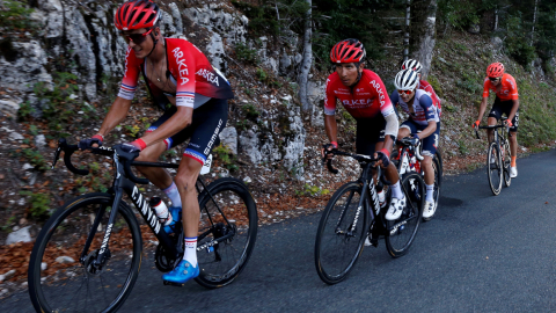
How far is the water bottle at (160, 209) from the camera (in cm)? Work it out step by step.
Edges: (152, 196), (169, 223)
Actual size ≈ 26.2 cm
Size in the image = sqrt((169 - 152)^2 + (223 - 196)^2) = 32 px
Focal length ≈ 400 px
Distance from the camera = focal length * actual size / size in the image = 400 * 26.2 / 32 = 327.5 cm
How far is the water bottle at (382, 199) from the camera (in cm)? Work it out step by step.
Edges: (381, 190), (383, 207)
Actual size ≈ 18.4 cm
Size in the image = sqrt((383 - 381)^2 + (207 - 190)^2) = 17 px
Distance from the camera = focal length * actual size / size in the image = 400 * 18.4 / 17 = 432.9 cm
